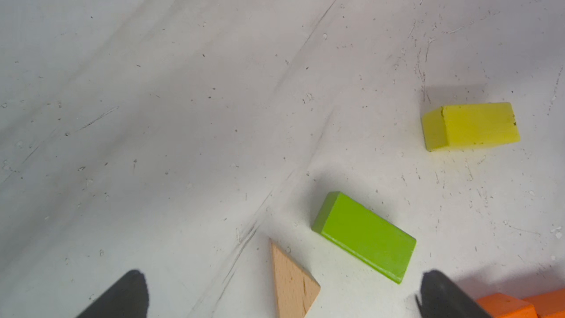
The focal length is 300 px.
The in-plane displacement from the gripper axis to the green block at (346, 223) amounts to 3.9 centimetres right and 5.8 centimetres down.
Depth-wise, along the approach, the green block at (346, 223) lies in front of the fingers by 8.4 centimetres.
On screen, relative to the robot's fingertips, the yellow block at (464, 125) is higher.
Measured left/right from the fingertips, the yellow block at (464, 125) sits 13.3 centimetres right.
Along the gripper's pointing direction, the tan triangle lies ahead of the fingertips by 5.8 centimetres.
